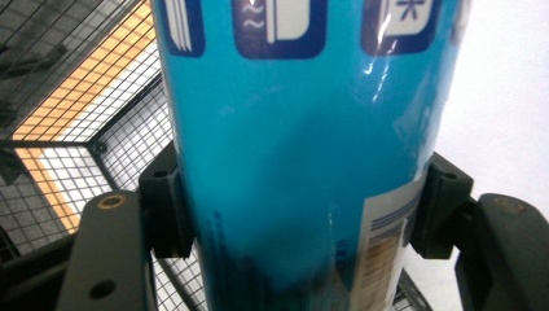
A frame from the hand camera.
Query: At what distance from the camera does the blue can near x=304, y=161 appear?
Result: Relative to the camera, the blue can near x=304, y=161 sits at a depth of 57 mm.
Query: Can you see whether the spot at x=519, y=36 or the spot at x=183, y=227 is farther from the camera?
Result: Ranking the spot at x=519, y=36 and the spot at x=183, y=227 by depth, the farther comes out as the spot at x=519, y=36.
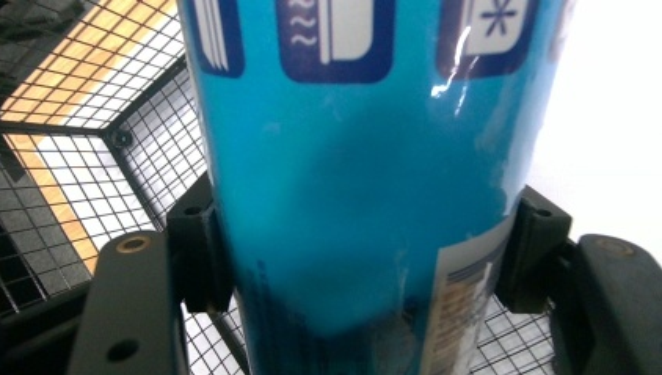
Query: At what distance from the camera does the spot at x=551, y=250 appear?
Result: Relative to the camera, the spot at x=551, y=250 sits at a depth of 79 mm.
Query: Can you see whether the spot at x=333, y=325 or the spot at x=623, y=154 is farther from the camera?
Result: Ranking the spot at x=333, y=325 and the spot at x=623, y=154 by depth, the farther comes out as the spot at x=623, y=154.
